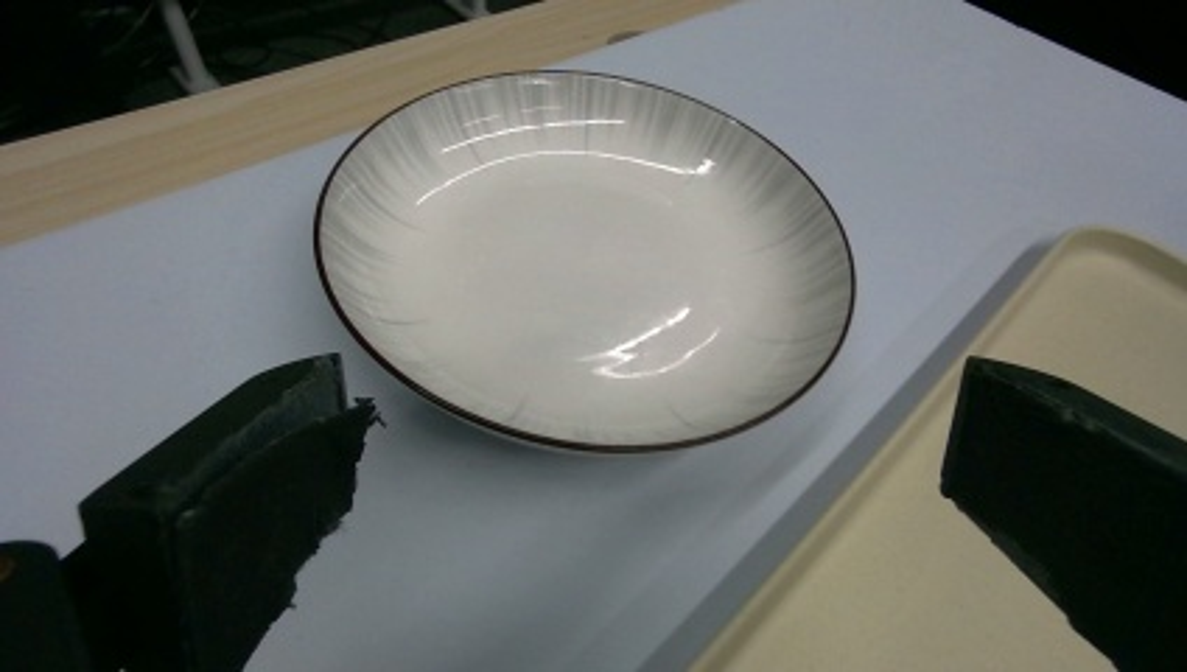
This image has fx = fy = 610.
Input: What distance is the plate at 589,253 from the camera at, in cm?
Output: 24.4 cm
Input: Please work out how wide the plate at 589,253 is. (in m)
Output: 0.176 m
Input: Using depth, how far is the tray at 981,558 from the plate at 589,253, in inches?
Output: 6.6 in
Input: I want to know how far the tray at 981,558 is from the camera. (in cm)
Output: 18.3 cm
